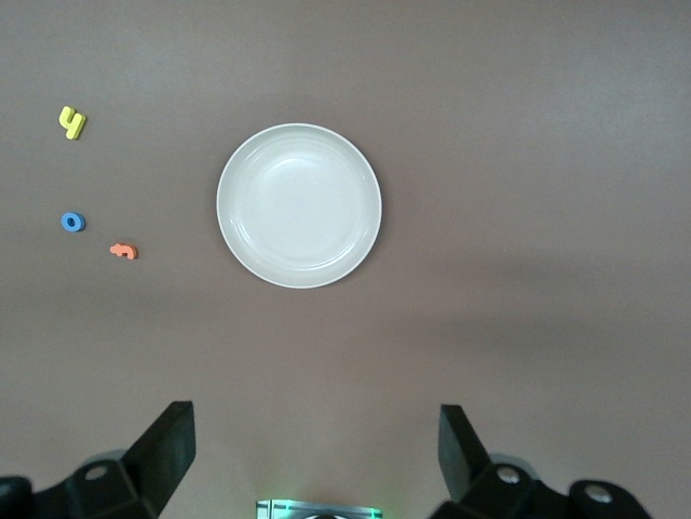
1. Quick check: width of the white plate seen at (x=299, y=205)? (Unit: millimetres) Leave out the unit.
197
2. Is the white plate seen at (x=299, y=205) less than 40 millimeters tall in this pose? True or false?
True.
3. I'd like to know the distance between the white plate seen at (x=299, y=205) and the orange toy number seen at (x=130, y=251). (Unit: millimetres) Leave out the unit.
230
